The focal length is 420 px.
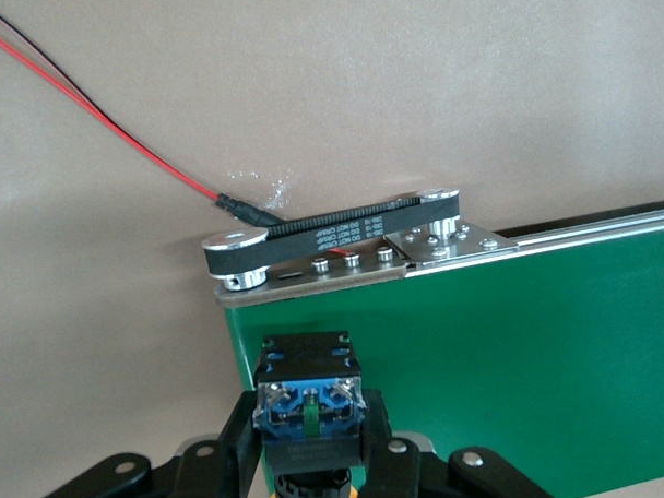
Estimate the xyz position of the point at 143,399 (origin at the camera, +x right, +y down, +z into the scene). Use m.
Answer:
(-0.114, 0.091, 0.254)

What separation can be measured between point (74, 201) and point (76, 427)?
5.40 inches

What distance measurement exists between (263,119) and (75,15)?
9.6 centimetres

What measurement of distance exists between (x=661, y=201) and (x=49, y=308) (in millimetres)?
376

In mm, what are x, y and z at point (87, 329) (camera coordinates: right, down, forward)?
(-137, 45, 238)

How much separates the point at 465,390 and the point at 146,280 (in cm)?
17.8

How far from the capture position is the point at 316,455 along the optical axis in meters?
0.127

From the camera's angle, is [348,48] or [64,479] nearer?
[348,48]

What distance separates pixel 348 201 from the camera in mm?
240

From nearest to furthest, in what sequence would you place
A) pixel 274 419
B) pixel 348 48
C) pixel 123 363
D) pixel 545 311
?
1. pixel 274 419
2. pixel 545 311
3. pixel 348 48
4. pixel 123 363

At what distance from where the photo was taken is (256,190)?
231 mm

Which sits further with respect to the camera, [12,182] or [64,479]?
[64,479]

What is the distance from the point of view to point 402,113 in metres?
0.232

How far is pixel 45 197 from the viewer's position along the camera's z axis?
217 millimetres

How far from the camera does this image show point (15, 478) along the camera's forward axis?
0.837ft

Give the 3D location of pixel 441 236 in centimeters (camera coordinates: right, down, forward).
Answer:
(5.5, -0.6, 21.1)

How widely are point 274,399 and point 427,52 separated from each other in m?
0.191

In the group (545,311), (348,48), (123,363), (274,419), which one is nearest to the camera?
(274,419)

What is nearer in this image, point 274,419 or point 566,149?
point 274,419

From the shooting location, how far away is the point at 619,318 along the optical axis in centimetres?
20.4

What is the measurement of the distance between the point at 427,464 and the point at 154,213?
0.183 m

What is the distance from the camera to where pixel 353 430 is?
0.427ft

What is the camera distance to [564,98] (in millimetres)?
242
